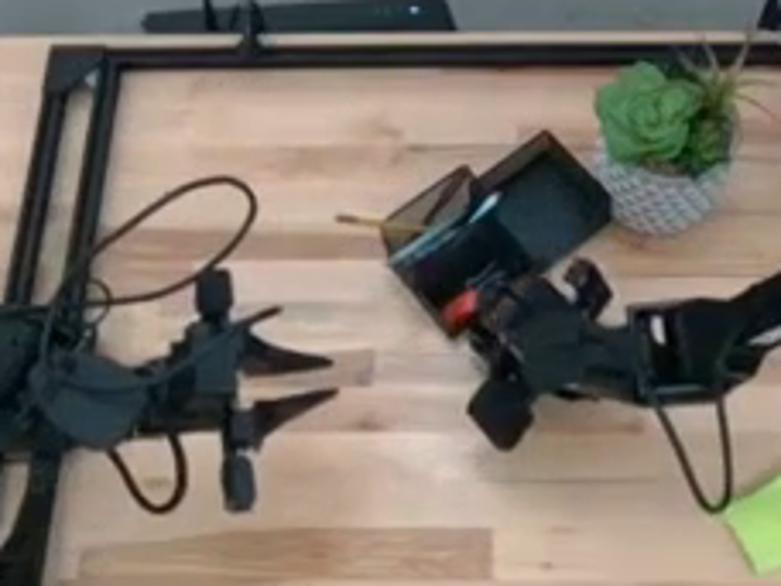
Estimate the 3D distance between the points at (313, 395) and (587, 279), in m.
0.277
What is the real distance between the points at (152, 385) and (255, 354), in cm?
7.9
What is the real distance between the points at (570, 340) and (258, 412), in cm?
24.4
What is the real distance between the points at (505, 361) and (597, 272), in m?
0.119
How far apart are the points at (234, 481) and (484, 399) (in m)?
0.229
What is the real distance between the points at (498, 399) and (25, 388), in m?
0.374
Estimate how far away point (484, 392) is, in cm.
94.1
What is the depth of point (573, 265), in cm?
100.3
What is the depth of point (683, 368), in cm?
85.1
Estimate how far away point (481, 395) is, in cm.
94.0
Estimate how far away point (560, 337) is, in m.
0.848
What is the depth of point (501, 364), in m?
0.974
